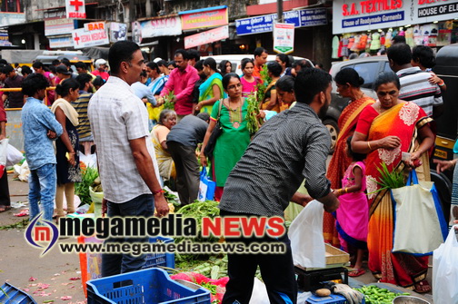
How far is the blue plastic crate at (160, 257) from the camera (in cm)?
441.0
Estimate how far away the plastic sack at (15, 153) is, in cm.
788.5
